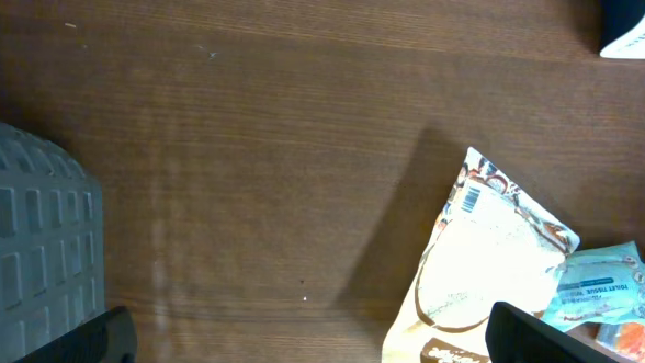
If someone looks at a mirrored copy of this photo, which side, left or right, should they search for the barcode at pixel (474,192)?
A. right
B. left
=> B.
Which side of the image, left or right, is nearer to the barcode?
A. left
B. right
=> B.
